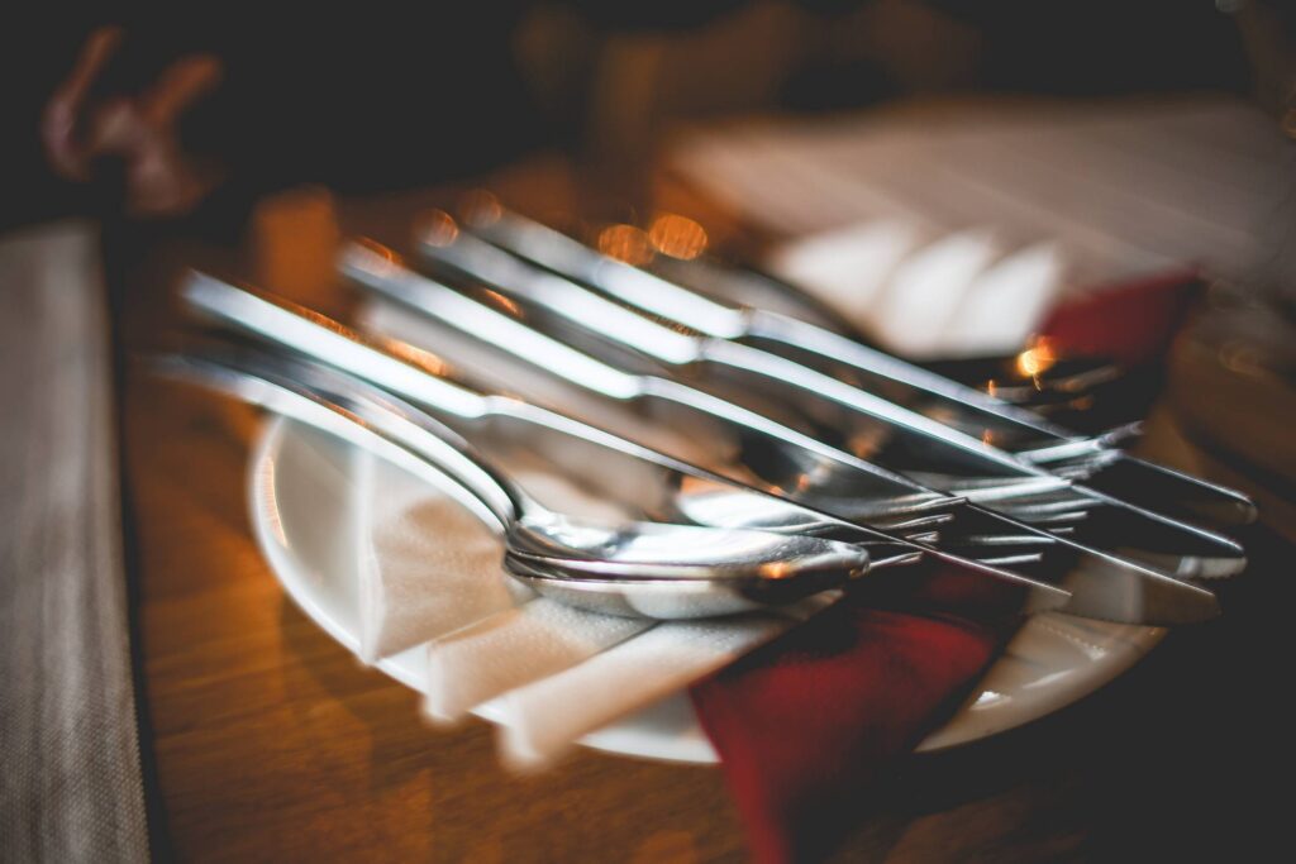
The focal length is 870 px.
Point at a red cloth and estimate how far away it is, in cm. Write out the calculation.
Pixel: (1124, 319)
Endpoints: (1049, 340), (1192, 297)
Size in pixels = √((1192 − 1049)² + (340 − 297)²) = 149 px
Real size ≈ 4.8 cm
Depth = focal length × real size / size in pixels = 870 × 4.8 / 149 = 28.0 cm
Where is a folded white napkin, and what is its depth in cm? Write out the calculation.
Pixel: (517, 628)
Endpoints: (361, 557), (684, 686)
Size in pixels = √((684 − 361)² + (686 − 557)²) = 348 px
Real size ≈ 6.7 cm
Depth = focal length × real size / size in pixels = 870 × 6.7 / 348 = 16.8 cm
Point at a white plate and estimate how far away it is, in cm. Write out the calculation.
Pixel: (670, 724)
Endpoints: (256, 530), (1091, 692)
Size in pixels = √((1091 − 256)² + (692 − 530)²) = 851 px
Real size ≈ 17.0 cm
Depth = focal length × real size / size in pixels = 870 × 17.0 / 851 = 17.4 cm
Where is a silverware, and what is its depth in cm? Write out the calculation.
Pixel: (781, 445)
Endpoints: (347, 265), (1209, 614)
Size in pixels = √((1209 − 347)² + (614 − 265)²) = 930 px
Real size ≈ 23.4 cm
Depth = focal length × real size / size in pixels = 870 × 23.4 / 930 = 21.9 cm
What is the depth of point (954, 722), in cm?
16.0
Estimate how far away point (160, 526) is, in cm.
24.0
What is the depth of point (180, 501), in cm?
25.1
